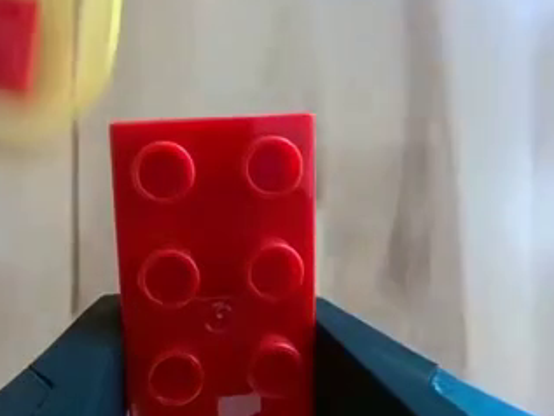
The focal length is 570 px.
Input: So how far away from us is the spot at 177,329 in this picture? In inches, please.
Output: I'd say 3.4in.
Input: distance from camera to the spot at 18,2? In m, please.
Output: That's 0.153m.
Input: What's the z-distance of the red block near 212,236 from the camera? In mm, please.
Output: The camera is 86mm from the red block near 212,236.
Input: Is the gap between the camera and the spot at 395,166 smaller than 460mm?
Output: yes
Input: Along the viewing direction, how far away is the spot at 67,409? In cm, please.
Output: Somewhere near 6.1cm.
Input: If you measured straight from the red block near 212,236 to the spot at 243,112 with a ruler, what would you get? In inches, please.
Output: About 4.7in apart.
